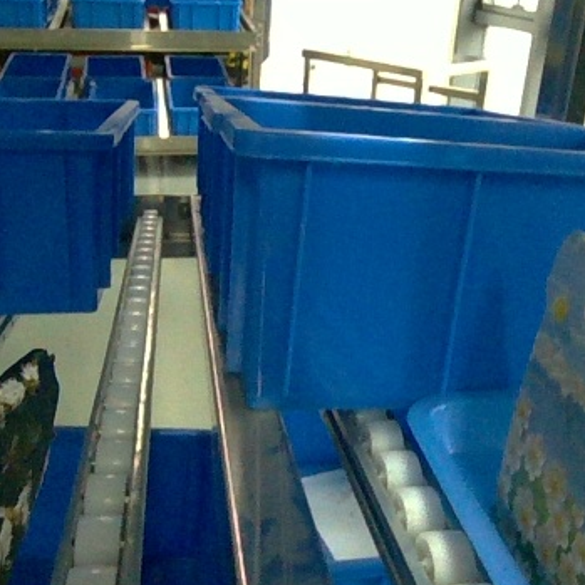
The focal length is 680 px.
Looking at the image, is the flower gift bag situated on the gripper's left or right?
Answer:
Right.
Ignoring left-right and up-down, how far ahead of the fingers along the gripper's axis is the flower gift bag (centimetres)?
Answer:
9.9 centimetres.
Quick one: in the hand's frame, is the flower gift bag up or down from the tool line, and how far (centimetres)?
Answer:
17.9 centimetres down.
